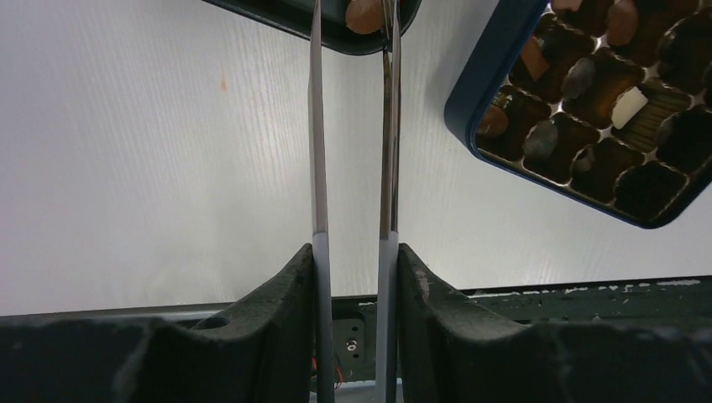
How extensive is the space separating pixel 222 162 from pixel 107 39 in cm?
10.7

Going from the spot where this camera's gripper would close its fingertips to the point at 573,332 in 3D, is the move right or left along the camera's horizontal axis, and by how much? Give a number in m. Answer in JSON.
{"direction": "right", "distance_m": 0.021}

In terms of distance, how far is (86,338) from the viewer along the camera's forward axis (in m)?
0.033

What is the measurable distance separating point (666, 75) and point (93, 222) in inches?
17.77

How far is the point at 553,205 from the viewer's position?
32.4cm

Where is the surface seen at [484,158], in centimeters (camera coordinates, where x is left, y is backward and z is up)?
(-7.9, -23.4, 2.9)

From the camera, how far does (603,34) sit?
0.210m

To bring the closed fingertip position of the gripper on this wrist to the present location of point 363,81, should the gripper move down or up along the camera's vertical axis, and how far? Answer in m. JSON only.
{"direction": "up", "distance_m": 0.107}

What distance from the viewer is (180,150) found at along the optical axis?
0.277 metres

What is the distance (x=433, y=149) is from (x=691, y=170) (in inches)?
7.31

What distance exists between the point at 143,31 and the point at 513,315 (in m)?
0.411

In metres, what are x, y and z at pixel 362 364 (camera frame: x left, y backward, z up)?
(-0.001, -0.394, -0.176)

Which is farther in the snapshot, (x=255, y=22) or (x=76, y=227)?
(x=76, y=227)

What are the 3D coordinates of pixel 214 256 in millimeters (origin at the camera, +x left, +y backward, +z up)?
(132, -325, -48)

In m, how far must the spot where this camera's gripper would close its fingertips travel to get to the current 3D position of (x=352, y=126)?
0.150

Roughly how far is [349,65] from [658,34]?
0.650 feet

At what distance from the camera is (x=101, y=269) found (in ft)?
1.059

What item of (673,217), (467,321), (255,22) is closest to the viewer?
(467,321)

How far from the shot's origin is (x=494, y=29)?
0.236m

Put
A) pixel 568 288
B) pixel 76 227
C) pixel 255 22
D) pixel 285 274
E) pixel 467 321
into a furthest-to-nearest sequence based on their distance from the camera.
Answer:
pixel 568 288 > pixel 76 227 > pixel 255 22 > pixel 285 274 > pixel 467 321

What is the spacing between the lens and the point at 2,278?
319mm

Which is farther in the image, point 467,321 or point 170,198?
point 170,198

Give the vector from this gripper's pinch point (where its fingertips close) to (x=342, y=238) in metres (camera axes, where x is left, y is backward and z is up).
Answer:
(0.016, -0.176, -0.013)

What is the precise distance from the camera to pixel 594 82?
253 mm

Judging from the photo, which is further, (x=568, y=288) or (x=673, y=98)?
(x=568, y=288)

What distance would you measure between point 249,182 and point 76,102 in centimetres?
13.0

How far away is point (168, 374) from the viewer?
0.122 ft
